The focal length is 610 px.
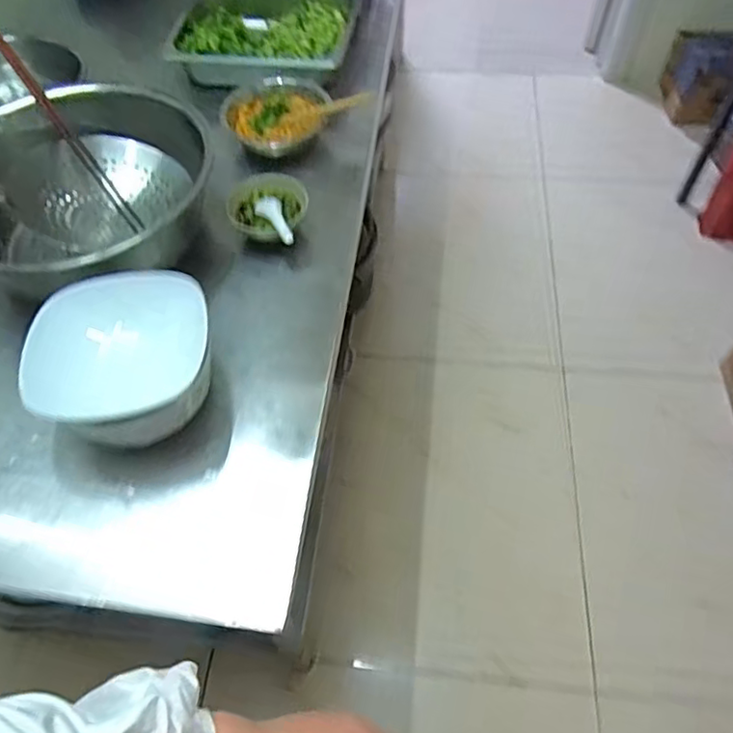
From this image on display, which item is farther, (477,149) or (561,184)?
(477,149)

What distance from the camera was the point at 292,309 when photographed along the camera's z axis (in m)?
0.81

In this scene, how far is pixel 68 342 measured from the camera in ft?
2.12

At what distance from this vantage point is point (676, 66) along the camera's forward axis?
219.3 centimetres

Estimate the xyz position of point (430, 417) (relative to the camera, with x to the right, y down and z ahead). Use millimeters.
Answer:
(164, 132, 1586)

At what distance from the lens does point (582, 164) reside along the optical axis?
2.12m

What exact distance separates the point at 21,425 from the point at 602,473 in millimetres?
1312

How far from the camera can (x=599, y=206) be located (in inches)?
75.17

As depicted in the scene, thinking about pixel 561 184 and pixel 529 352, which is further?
pixel 561 184

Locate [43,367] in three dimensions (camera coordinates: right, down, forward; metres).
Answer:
(-0.335, 0.002, 0.627)

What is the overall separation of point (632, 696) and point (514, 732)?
1.338 feet

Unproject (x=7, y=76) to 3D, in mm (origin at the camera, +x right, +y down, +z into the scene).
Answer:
(-596, -479, 1019)

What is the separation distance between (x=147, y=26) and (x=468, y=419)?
1238 mm

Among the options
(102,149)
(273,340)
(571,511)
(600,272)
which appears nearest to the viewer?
(273,340)

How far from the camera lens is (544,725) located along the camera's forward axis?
1129 millimetres

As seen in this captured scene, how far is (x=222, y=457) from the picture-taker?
2.280 ft

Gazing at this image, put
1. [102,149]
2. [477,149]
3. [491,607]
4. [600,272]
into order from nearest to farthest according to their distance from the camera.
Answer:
1. [102,149]
2. [491,607]
3. [600,272]
4. [477,149]

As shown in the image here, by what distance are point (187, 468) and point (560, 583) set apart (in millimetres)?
877

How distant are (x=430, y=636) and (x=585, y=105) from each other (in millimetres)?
2020

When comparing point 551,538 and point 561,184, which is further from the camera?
point 561,184

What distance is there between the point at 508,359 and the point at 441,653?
2.605 ft

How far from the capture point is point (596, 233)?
1.87 metres

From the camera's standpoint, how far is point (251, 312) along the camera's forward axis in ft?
2.66
